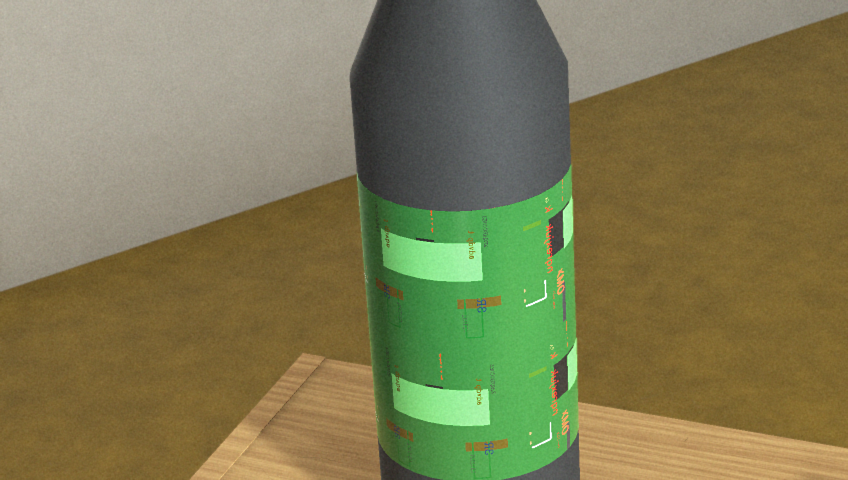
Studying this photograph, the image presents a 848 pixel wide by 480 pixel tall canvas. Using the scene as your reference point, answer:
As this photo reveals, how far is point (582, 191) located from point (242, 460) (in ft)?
11.119

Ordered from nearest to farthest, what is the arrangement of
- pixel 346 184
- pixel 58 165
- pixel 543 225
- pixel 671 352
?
pixel 543 225
pixel 671 352
pixel 58 165
pixel 346 184

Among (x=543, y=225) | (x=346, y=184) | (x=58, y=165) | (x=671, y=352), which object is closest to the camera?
(x=543, y=225)

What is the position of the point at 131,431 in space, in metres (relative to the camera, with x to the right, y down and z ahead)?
(-0.473, 0.309, 3.586)

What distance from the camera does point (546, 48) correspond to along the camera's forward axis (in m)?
0.752

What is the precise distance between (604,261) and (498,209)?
326.6cm

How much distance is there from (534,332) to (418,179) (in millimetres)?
74

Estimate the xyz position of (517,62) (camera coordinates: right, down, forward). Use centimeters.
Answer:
(3.1, -5.9, 74.0)

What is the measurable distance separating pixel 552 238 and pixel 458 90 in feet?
0.231

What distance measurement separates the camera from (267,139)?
4.239 metres

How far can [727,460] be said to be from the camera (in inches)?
34.58

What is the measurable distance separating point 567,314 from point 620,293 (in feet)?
10.225

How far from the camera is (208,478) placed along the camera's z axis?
34.92 inches

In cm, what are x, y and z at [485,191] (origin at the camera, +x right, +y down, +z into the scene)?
(2.1, -1.6, 75.0)

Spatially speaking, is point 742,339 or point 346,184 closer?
point 742,339

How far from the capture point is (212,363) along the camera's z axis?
376.3 centimetres

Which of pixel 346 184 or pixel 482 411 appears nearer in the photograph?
pixel 482 411

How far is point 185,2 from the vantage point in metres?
4.028

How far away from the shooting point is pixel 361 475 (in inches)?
34.79

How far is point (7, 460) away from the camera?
3.530m

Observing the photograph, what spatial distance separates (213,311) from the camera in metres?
3.924

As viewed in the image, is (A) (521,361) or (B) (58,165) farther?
(B) (58,165)

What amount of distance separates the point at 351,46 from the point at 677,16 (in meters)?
0.813
